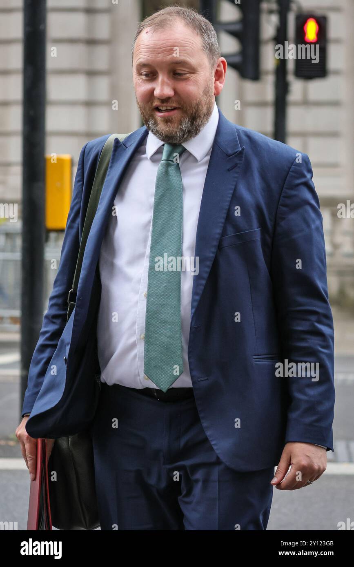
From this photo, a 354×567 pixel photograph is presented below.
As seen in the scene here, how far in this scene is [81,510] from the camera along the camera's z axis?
14.3 feet

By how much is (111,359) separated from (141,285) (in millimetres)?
234

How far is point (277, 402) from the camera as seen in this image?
397cm

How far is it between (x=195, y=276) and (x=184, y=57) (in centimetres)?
58

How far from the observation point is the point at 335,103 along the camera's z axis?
2683cm

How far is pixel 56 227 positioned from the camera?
10430 millimetres

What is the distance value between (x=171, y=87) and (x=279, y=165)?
1.31ft

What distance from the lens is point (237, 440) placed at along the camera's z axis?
3.86m

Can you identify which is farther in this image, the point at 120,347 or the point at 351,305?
the point at 351,305

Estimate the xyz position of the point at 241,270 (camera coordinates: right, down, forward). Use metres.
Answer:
(0.17, -0.03, 3.87)

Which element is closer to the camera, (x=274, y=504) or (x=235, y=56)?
(x=274, y=504)

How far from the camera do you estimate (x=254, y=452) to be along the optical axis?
3877mm

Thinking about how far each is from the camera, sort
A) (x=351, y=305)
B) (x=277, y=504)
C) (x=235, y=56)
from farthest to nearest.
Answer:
(x=351, y=305)
(x=235, y=56)
(x=277, y=504)

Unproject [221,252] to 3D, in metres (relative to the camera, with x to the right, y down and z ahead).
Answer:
(0.12, -0.08, 3.88)

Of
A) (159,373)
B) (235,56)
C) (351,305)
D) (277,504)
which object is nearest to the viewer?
(159,373)

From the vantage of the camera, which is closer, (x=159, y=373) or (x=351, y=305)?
(x=159, y=373)

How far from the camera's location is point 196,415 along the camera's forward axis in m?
3.97

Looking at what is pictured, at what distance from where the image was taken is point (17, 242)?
23937mm

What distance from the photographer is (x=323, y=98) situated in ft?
87.8

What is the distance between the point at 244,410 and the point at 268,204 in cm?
56

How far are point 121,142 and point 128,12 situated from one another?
77.4 ft

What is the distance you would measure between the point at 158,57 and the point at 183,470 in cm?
112

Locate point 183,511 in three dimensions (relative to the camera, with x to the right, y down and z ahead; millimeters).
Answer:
(18, 629, 4023)
